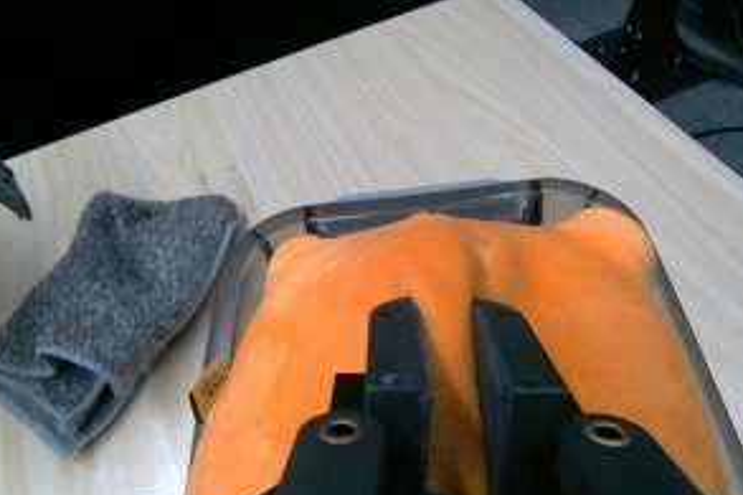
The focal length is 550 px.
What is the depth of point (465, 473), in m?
0.080
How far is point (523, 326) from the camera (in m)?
0.087
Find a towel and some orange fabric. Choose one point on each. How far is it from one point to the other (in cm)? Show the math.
Towel: at (97, 346), depth ≈ 29.0 cm
Orange fabric: at (569, 270), depth ≈ 10.9 cm
Offset across the image ≈ 19.1 cm
Depth offset = 29.0 − 10.9 = 18.1 cm
Distance = √(offset across the image² + depth offset²) = √(19.1² + 18.1²) = 26.3 cm
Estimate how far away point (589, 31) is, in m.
1.549
